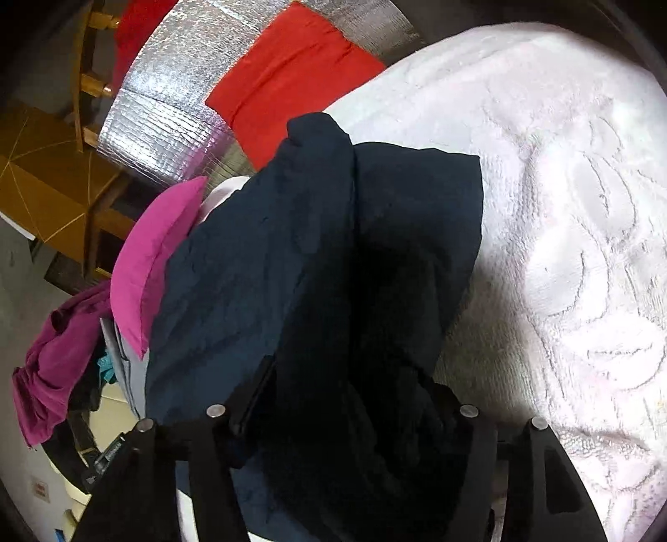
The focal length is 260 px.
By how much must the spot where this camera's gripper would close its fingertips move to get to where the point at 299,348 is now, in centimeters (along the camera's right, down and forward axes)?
(-1.7, -1.3, -2.4)

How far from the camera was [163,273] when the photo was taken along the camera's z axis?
41.7 centimetres

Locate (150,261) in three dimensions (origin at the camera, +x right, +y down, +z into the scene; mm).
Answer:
(-342, -58, 380)

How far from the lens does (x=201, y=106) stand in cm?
53.7

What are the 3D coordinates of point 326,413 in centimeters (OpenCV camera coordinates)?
(-0.4, 4.7, 9.2)

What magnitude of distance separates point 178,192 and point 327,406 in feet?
1.50

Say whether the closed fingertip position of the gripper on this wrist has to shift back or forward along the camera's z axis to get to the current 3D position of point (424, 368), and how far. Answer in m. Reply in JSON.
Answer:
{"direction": "back", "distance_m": 0.031}

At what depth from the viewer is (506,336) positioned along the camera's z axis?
0.292 feet

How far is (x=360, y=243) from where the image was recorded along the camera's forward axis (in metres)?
0.13

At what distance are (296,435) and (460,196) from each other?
134 millimetres

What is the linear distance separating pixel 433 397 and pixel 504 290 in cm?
5.7

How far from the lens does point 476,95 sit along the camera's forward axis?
0.452ft

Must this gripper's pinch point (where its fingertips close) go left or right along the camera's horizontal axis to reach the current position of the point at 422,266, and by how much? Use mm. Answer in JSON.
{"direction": "right", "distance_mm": 37}

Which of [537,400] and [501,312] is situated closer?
[537,400]

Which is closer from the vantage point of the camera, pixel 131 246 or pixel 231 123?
pixel 131 246

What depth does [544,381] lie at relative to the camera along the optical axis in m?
0.07

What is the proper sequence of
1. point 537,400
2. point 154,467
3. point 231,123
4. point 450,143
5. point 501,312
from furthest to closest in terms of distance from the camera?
1. point 231,123
2. point 450,143
3. point 501,312
4. point 537,400
5. point 154,467

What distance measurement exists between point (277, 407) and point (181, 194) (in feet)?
1.43

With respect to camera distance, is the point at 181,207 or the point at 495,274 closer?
the point at 495,274

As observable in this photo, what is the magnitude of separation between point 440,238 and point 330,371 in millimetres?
78

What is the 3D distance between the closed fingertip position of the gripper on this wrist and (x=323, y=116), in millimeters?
188

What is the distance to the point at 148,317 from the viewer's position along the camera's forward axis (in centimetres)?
41.4

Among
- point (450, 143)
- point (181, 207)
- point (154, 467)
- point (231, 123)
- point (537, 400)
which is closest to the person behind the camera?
point (154, 467)

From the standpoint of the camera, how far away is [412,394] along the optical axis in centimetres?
9.0

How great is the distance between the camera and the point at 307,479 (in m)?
0.08

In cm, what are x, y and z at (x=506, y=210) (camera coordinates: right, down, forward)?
(8.7, -4.2, 10.6)

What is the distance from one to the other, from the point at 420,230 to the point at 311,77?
20.14 inches
